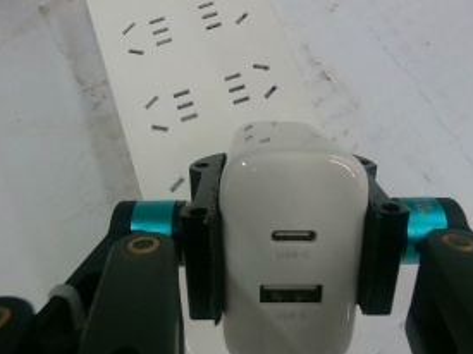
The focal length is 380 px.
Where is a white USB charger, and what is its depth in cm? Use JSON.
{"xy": [291, 258], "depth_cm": 8.5}
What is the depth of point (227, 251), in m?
0.088
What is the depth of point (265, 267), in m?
0.087
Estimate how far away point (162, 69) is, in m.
0.178
